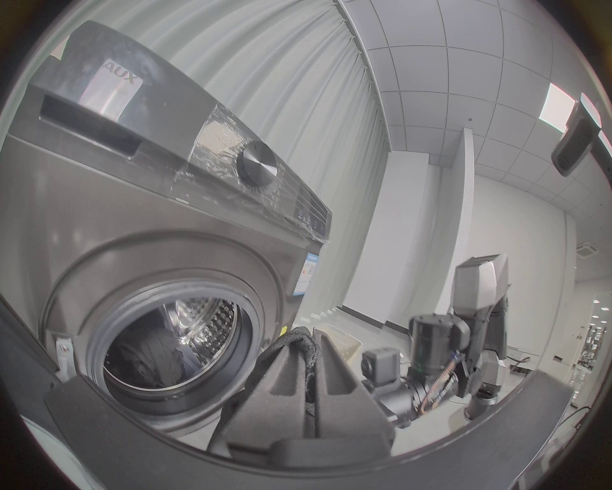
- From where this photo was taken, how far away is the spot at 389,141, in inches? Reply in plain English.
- That's 94.5 inches.
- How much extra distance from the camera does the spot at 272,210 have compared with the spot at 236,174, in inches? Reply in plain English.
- Approximately 2.6 inches.
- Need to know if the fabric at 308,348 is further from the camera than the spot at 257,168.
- no
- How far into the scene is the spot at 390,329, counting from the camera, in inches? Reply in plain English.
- About 89.6 inches from the camera.
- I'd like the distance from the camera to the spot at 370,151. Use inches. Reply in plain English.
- It's 73.3 inches away.
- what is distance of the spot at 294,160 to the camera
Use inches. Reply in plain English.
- That's 36.8 inches.
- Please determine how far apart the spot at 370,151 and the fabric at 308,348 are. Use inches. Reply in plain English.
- Close to 91.6 inches.
